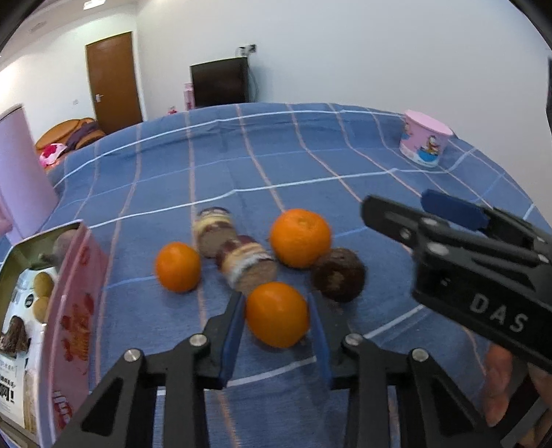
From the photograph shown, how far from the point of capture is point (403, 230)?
0.093m

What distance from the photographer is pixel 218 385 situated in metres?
0.061

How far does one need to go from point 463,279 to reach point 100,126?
14.615 feet

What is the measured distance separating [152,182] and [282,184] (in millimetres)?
177

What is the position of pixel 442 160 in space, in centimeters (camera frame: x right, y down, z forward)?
(34.1, -13.8, 35.6)

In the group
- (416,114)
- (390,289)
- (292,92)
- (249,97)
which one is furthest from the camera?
(249,97)

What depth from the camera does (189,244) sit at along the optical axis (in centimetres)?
18.4

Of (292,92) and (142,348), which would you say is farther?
(292,92)

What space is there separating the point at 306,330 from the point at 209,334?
5.6cm

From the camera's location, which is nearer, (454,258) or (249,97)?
(454,258)

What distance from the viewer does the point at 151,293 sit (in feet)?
0.477

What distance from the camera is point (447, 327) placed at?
0.391 feet

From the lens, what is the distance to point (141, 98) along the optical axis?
3099mm

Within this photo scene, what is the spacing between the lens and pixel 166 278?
0.135 meters

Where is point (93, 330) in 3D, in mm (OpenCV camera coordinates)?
(-142, 78, 114)

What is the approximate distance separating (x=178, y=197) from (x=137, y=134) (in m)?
0.186

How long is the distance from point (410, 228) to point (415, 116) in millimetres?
376

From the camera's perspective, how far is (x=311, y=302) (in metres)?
0.107

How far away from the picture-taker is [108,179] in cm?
28.0

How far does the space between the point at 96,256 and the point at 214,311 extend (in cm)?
12.1

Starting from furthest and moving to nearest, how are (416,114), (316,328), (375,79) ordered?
1. (375,79)
2. (416,114)
3. (316,328)

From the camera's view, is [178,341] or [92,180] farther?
[92,180]

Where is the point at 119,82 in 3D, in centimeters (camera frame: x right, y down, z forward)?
(-270.1, -254.6, 258.0)
